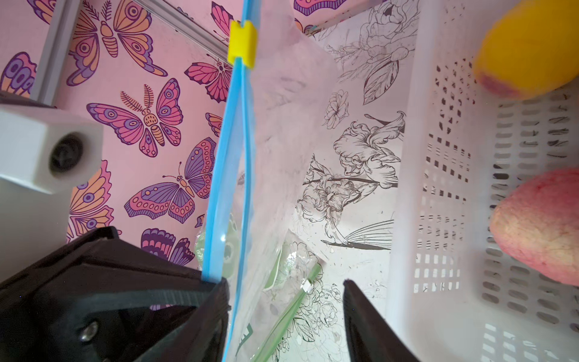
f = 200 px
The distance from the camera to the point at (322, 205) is three hundred thirty-nine millimetres.
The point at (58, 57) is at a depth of four hundred seven millimetres.
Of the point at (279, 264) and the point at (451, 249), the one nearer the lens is the point at (451, 249).
